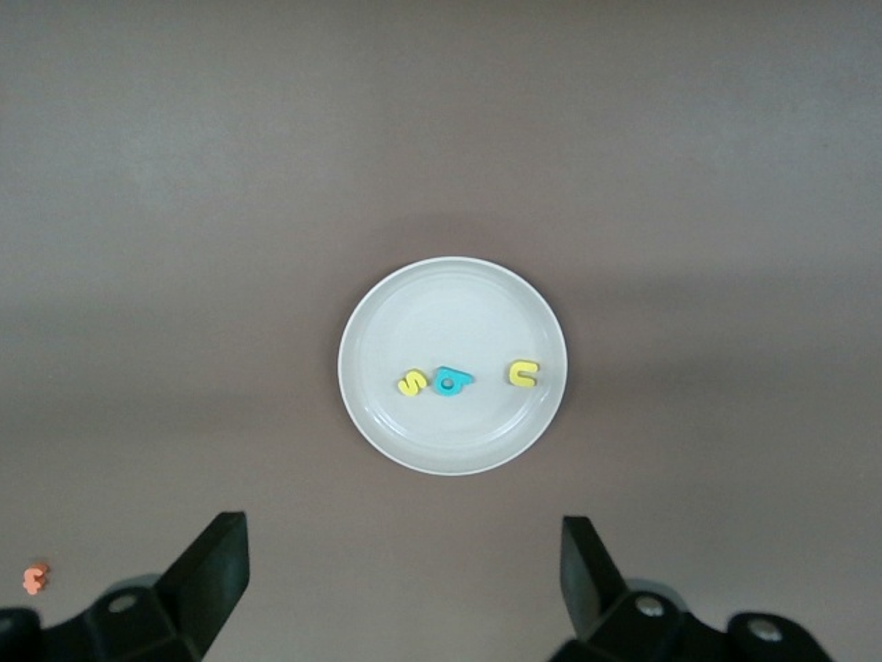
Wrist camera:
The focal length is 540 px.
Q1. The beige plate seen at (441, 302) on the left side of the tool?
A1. no

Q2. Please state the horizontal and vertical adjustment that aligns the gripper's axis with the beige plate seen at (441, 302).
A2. right: 0.4 inches / up: 2.0 inches

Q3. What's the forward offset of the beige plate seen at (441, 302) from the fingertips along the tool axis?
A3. ~12.4 inches

